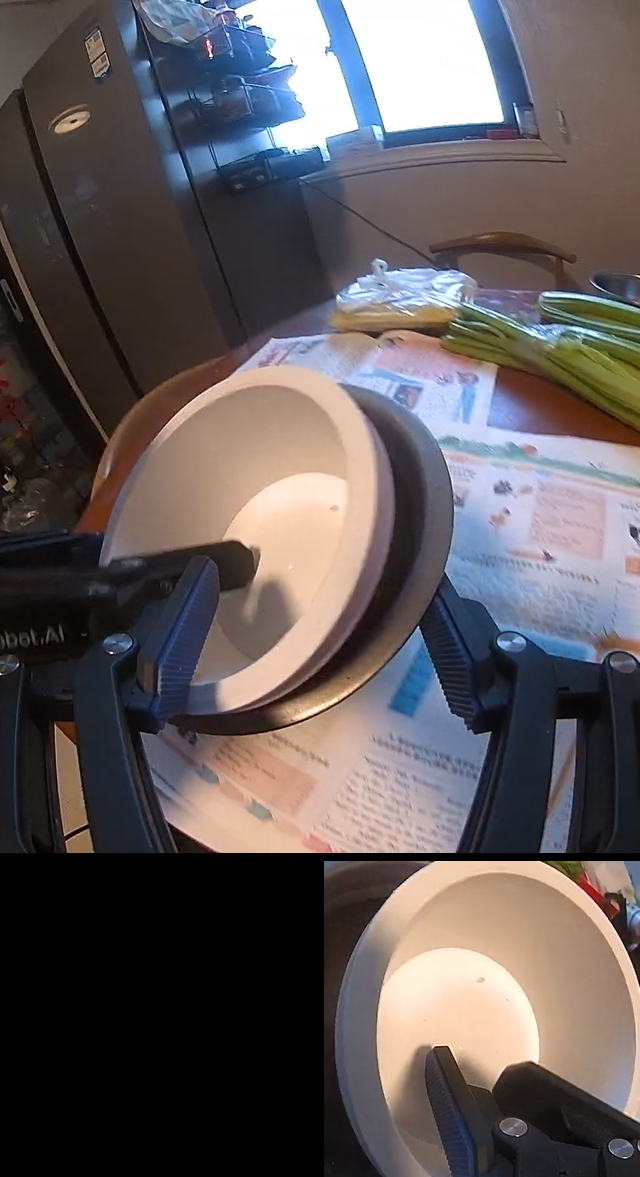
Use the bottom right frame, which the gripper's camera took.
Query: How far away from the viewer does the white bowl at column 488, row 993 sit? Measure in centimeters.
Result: 14.6
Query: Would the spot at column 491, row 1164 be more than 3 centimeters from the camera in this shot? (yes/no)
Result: Yes.
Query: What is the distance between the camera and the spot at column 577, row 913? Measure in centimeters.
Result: 12.4
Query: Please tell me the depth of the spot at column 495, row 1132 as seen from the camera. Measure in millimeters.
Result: 88
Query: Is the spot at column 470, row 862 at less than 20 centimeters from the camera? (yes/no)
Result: Yes.
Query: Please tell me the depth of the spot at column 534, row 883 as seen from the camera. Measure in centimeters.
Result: 11.4
